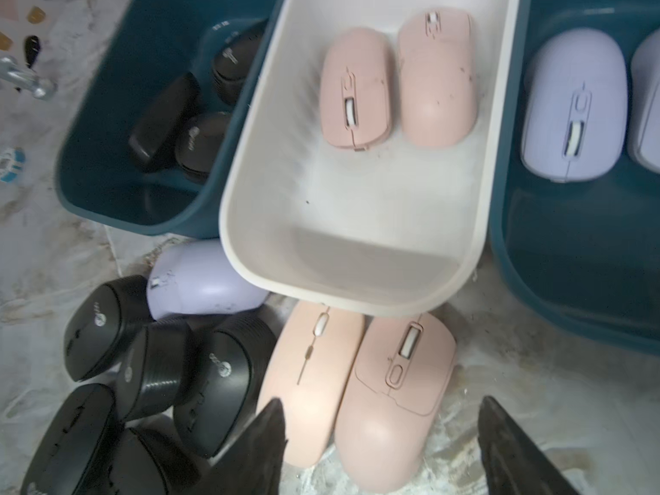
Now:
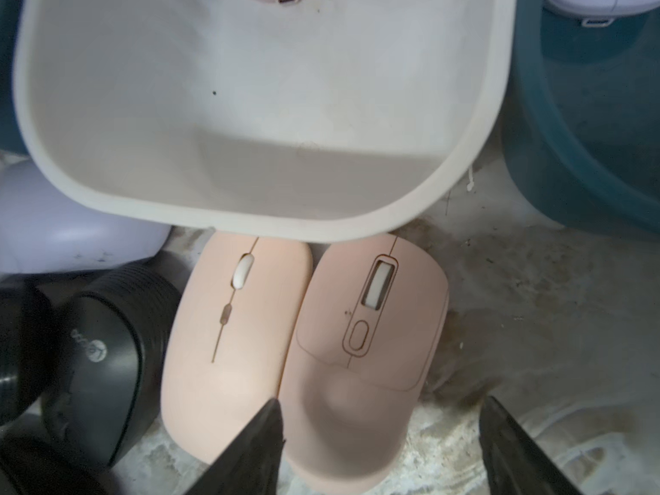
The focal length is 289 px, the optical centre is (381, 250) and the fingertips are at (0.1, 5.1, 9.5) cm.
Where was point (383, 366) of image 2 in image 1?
[410, 397]
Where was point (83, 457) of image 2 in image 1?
[197, 446]
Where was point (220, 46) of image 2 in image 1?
[314, 173]
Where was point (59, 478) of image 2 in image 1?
[172, 461]
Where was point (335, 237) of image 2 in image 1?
[383, 312]
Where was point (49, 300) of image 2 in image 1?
[193, 333]
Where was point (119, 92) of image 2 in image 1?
[259, 207]
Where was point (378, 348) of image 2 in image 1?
[408, 384]
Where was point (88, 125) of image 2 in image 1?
[246, 229]
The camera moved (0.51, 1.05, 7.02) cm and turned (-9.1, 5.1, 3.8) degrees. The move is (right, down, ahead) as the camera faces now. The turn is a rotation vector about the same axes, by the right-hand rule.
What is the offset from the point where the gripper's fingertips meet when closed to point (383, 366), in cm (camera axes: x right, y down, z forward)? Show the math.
In image 1: (410, 397)
Lens distortion: small, but non-square pixels can throw off triangulation
Depth ≈ 10.5 cm
Right of the camera ≈ 0.0 cm
Down from the camera ≈ 3.9 cm
Offset = (right, down, depth) - fingertips = (0.0, 3.9, 10.5) - (0.1, 5.1, 9.5) = (-0.1, -1.2, 1.0) cm
If I closed now, would that point be between the fingertips? maybe
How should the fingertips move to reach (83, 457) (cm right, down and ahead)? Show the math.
In image 1: (197, 446)
Lens distortion: small
With the camera's turn undone = (197, 446) rotated by (9.1, -5.1, -3.8) degrees = (190, 406)
Shift in x = 190 - 83 = 107 px
Pixels from centre = 190 - 381 = -191 px
Depth = (focal length * move right - pixels from centre * move ahead) / shift = (289 * 0.51 - (-191) * 7.02) / 107 = (147.39 - (-1340.82)) / 107 = 1488.21 / 107 = 13.9 cm
Right of the camera ≈ -14.4 cm
Down from the camera ≈ 9.4 cm
Offset = (right, down, depth) - fingertips = (-14.4, 9.4, 13.9) - (0.1, 5.1, 9.5) = (-14.5, 4.3, 4.4) cm
If I closed now, would that point be between the fingertips? no
